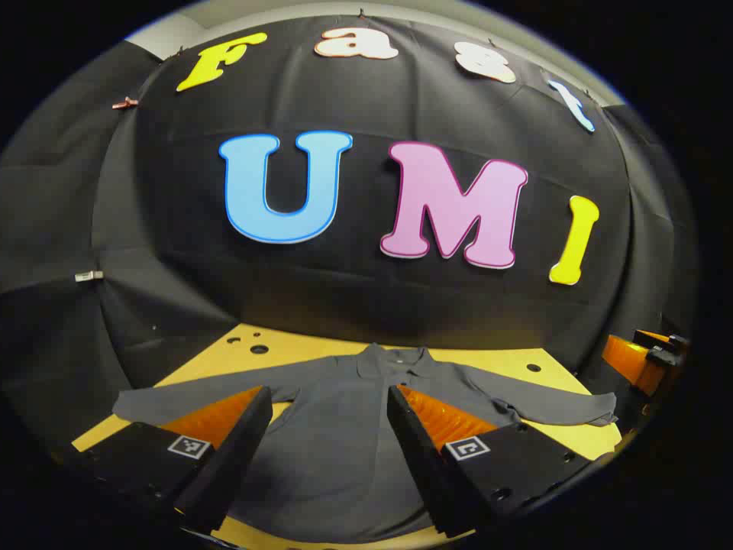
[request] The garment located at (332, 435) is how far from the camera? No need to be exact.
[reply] That's 33 cm.
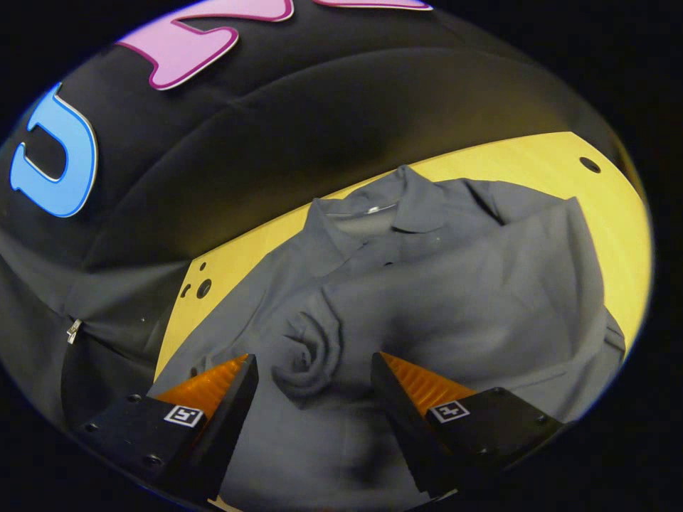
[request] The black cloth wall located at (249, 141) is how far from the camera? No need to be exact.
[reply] That's 26 cm.
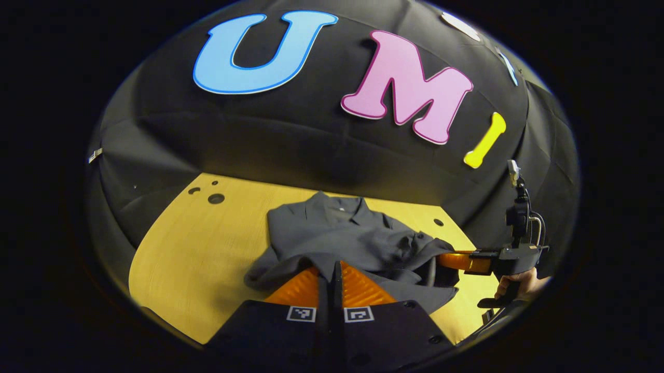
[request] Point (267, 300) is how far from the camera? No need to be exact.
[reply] That's 7 cm.
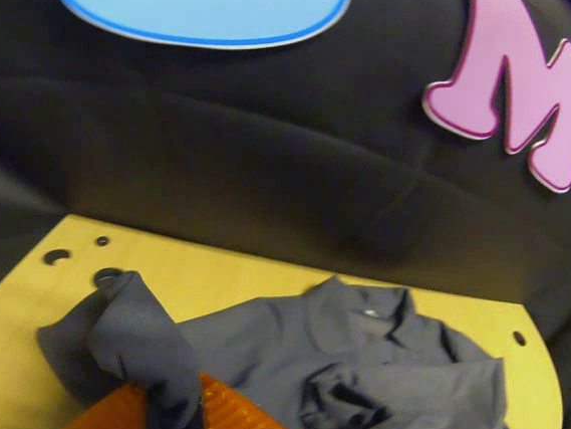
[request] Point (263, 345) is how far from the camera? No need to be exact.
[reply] That's 37 cm.
